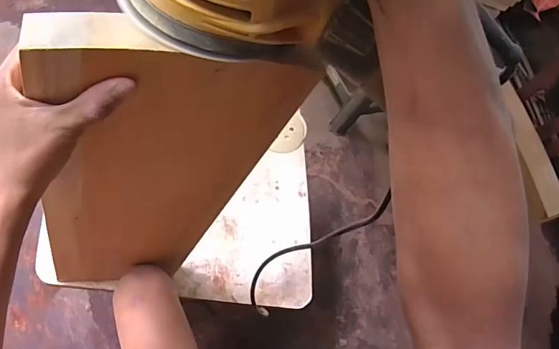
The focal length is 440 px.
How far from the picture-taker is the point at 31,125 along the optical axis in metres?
0.258

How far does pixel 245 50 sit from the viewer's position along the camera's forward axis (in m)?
0.270

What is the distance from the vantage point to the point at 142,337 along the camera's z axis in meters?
0.537

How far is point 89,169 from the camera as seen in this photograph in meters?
0.367

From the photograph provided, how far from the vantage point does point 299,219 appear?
877 mm

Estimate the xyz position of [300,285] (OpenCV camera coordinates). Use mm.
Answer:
(43, 206, 819)

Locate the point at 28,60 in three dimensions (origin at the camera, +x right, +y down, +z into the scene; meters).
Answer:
(-0.141, -0.076, 0.228)

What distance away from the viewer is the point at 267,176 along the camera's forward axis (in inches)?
35.42

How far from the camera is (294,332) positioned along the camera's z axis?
1.163 meters

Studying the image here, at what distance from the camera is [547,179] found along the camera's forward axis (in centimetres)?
122.3

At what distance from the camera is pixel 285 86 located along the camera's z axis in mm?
310
